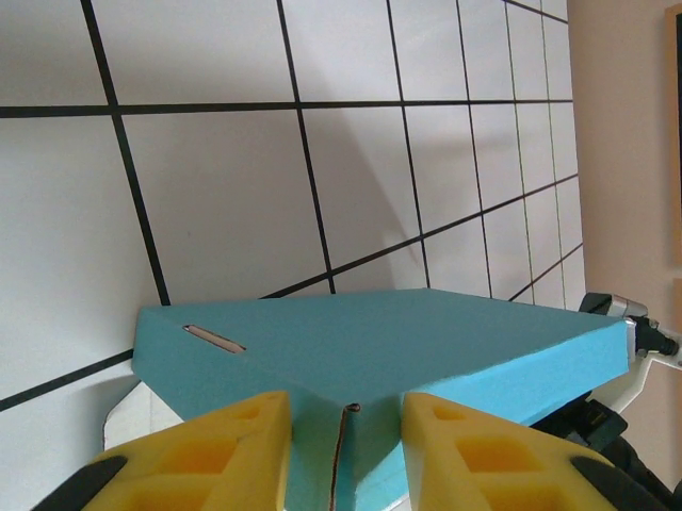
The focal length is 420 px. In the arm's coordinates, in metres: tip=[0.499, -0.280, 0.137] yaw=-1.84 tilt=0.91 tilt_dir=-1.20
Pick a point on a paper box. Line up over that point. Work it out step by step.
Paper box: pixel (346, 353)
Going straight down, the gripper lands at: (345, 411)
Offset right in the picture ≈ 0.022 m
Offset up in the picture ≈ 0.007 m
Picture right, in the arm's axes = (cos(yaw), sin(yaw)) = (cos(-1.84), sin(-1.84)) = (-0.266, -0.964)
Picture up, in the arm's axes = (-sin(yaw), cos(yaw)) = (0.964, -0.266)
Move = offset right × picture right + offset up × picture up = 0.022 × (-0.266, -0.964) + 0.007 × (0.964, -0.266) = (0.001, -0.023) m
Target = tip + move = (0.499, -0.280) + (0.001, -0.023) = (0.500, -0.303) m
Distance to move = √(0.001² + (-0.023)²) = 0.023 m
Lined up before moving (within 0.02 m)? 0.023 ≥ 0.02, so no
